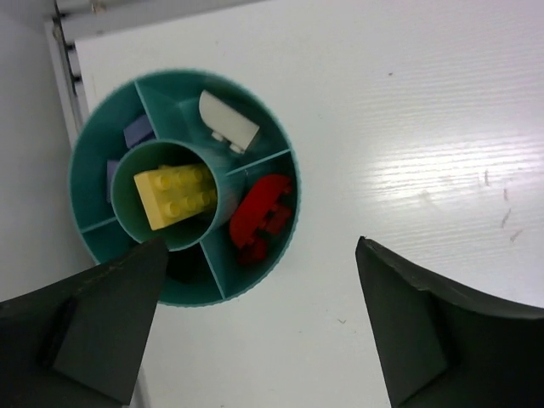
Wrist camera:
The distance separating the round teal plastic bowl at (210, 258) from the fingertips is 0.071 m.
